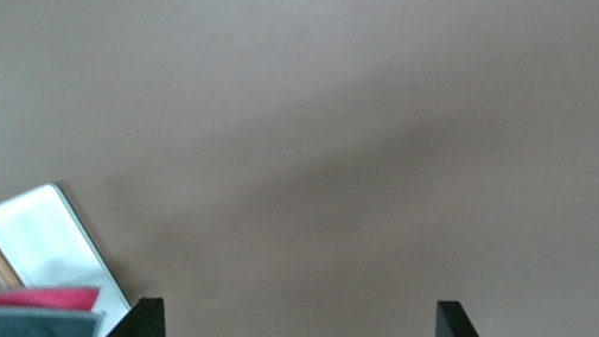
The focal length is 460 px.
Would you say the cloth at (71,297) is left or right of the gripper?
left

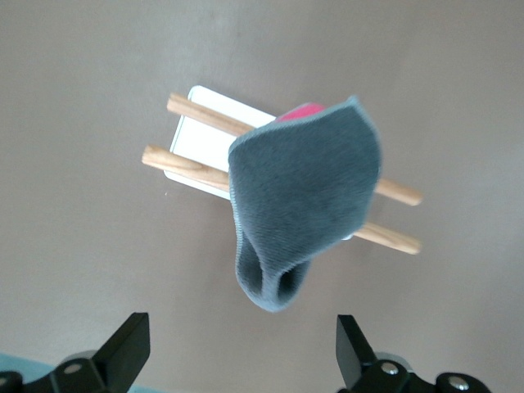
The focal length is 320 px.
Would you say the towel at (304,173) is left or right of the gripper?
right

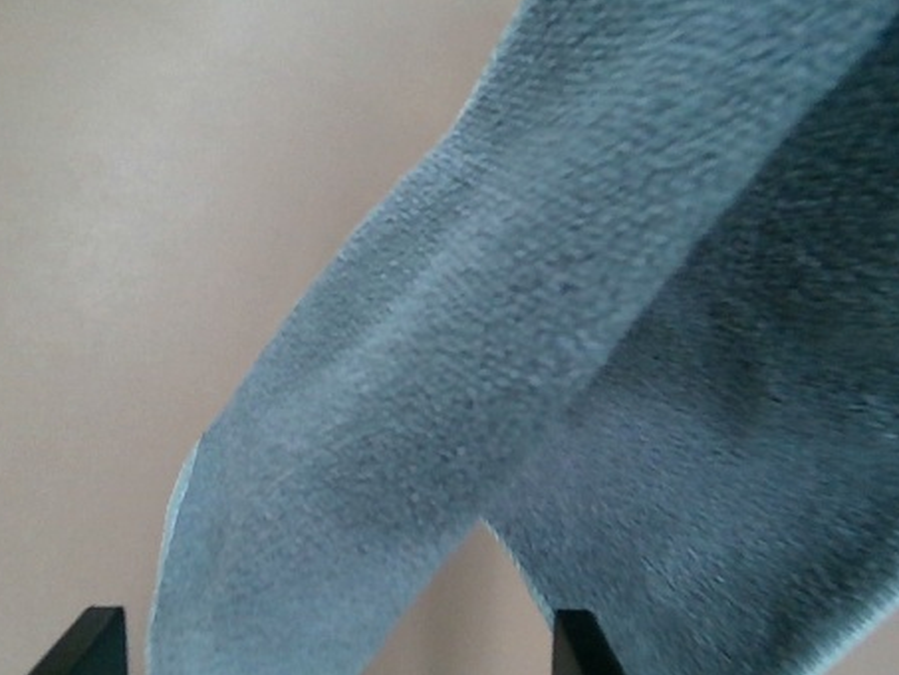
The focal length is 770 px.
Would you say the towel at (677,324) is left or right of the gripper?
right

